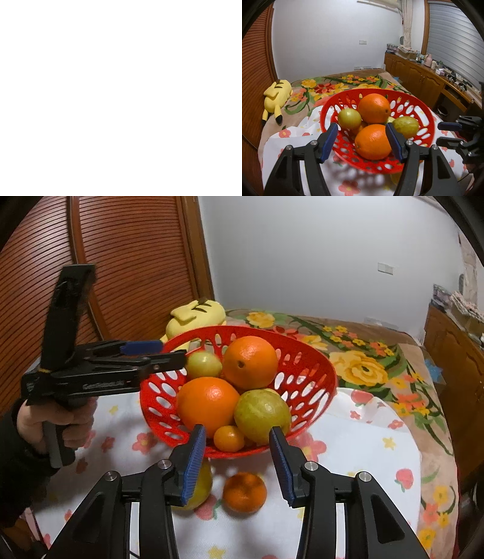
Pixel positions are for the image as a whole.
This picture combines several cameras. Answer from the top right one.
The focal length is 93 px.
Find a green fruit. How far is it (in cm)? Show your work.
Position in the image: (349, 118)
Edges: (337, 121), (361, 116)
Size in the image = sqrt((361 - 337)^2 + (121 - 116)^2) = 25 px
True size: about 5.1 cm
Depth = focal length * true size / size in the image = 93 * 5.1 / 25 = 19.0 cm
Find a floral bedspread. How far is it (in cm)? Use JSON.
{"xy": [333, 86], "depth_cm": 99.2}
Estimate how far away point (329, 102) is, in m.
0.195
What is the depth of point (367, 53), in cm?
191.3
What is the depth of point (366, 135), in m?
0.163
